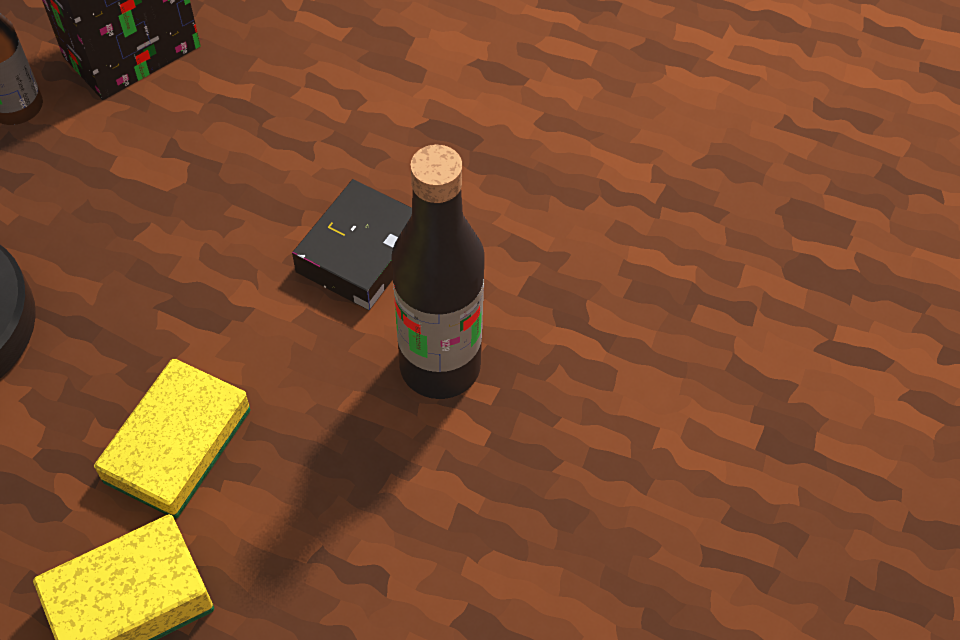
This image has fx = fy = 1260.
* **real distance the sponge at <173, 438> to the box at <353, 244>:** 19.9 cm
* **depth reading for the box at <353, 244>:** 95.3 cm
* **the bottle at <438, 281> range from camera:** 79.3 cm
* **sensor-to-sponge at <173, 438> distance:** 86.6 cm
